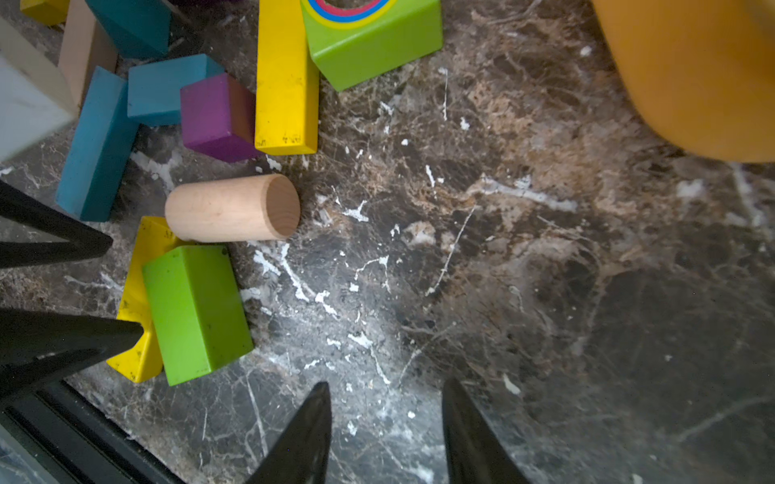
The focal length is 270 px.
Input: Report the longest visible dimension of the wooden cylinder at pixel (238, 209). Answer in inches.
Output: 2.6 in
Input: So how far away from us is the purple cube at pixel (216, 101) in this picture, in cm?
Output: 13.1 cm
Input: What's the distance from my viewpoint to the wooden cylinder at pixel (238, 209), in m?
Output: 0.127 m
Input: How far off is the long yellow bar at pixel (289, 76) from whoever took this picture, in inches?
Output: 5.4 in
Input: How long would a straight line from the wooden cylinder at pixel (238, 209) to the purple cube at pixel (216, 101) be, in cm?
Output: 5.1 cm
